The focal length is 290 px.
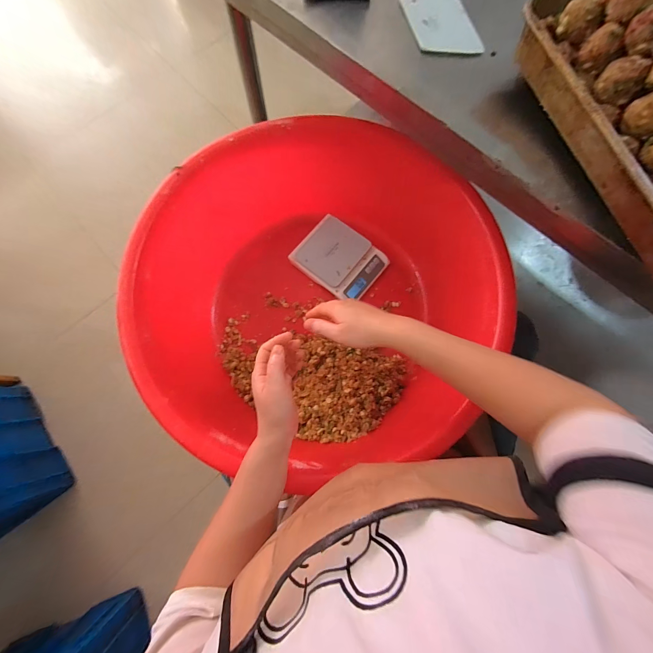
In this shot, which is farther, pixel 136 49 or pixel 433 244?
pixel 136 49

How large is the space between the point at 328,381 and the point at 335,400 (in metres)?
0.04

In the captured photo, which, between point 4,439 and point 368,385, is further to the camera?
point 4,439

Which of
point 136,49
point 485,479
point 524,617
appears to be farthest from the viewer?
point 136,49

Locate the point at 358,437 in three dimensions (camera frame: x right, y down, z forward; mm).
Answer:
(55, 191, 491)

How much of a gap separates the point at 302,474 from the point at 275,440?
0.09 m

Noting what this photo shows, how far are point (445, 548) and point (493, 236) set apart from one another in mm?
465

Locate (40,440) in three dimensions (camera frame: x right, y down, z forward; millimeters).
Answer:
(-939, 374, 940)

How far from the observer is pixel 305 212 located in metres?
0.68

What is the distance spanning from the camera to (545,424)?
284mm

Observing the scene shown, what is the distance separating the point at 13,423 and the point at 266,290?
0.94 m

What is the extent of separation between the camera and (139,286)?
18.34 inches

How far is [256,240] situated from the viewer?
0.67m

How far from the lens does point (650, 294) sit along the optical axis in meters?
0.33

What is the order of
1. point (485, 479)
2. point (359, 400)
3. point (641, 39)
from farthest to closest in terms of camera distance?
point (359, 400) → point (641, 39) → point (485, 479)

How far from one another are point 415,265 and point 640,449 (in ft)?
1.60

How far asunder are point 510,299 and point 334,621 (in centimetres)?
45.9

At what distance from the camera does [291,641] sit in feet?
0.60

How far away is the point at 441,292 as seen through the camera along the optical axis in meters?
0.60

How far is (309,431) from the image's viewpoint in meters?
0.51

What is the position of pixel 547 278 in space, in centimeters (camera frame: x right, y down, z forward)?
(72.9, -15.7, 94.4)

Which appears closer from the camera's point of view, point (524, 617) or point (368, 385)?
point (524, 617)

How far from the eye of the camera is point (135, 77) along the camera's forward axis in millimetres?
1381
